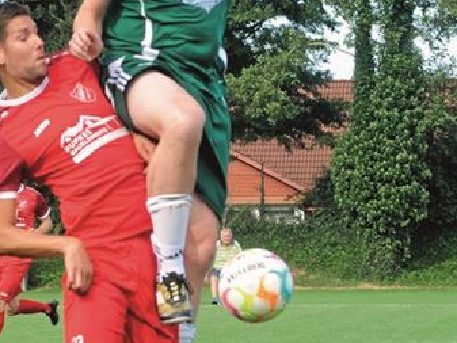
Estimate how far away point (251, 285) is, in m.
8.858
